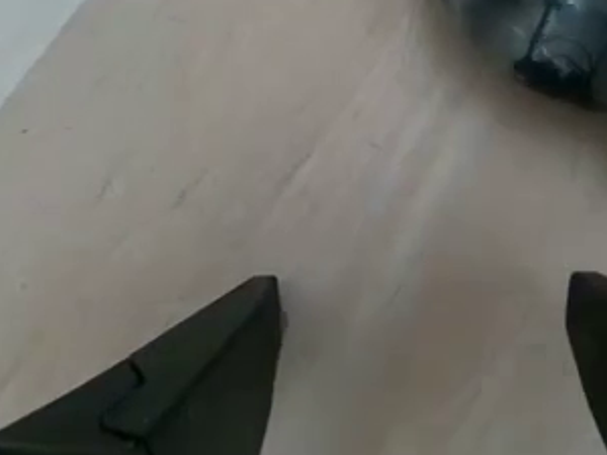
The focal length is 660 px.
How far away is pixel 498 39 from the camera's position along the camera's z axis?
9.9cm

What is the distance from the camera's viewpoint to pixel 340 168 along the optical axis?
0.107 meters

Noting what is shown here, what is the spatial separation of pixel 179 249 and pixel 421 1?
2.24 inches

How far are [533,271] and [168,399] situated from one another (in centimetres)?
6.6

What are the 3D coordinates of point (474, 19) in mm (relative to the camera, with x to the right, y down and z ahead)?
(27, -33, 100)

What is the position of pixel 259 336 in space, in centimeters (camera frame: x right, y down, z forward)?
(-0.6, 1.5, 9.3)

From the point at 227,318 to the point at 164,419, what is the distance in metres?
0.026

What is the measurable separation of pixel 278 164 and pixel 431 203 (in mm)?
26

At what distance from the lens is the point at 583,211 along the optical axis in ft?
0.349

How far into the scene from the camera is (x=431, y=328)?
0.108 meters

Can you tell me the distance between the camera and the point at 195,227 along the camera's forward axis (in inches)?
4.26

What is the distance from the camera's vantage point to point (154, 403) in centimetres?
6.7

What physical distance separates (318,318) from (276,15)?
0.050 m

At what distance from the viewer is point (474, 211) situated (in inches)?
4.21

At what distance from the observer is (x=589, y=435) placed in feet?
0.356

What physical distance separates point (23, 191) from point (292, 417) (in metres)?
0.057

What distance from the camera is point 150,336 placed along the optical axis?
0.109 meters

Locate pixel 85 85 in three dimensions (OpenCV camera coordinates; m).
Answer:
(-0.035, -0.023, 0.107)
